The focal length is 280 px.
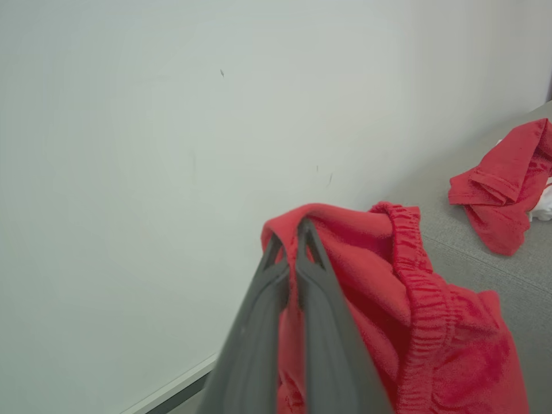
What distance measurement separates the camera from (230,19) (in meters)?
0.411

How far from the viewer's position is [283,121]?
509 millimetres

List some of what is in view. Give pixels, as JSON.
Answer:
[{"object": "shorts", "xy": [427, 311]}]

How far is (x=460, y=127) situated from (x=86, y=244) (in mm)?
986

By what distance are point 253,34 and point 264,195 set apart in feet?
0.866

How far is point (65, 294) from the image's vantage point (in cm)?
40.7

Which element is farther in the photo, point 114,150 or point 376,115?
point 376,115

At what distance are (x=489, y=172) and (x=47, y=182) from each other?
60.2 centimetres

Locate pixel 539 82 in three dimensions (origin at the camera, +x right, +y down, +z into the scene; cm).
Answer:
(106.8, -51.0, 104.0)

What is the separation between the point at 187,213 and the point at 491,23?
962 millimetres

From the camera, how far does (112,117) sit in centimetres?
37.7

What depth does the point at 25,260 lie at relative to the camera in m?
0.370

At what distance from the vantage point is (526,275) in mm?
324

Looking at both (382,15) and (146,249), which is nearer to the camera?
(146,249)

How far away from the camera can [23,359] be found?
39.9 centimetres

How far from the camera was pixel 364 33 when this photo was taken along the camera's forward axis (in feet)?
1.760

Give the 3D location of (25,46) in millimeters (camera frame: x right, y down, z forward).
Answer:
(-279, -179, 311)
